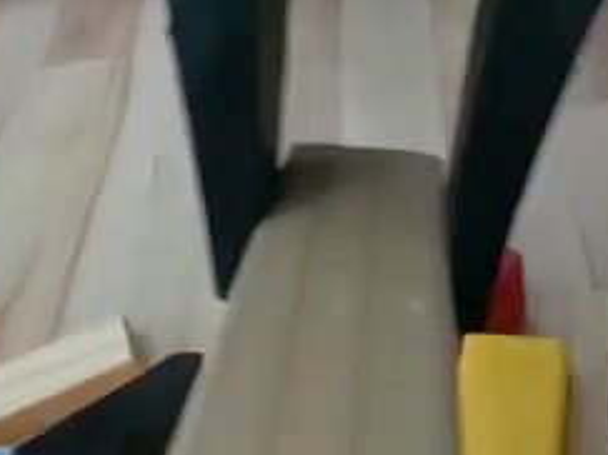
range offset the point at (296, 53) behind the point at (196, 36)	30.9 cm
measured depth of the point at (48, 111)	42.6 cm
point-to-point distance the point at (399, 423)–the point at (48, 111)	38.8 cm
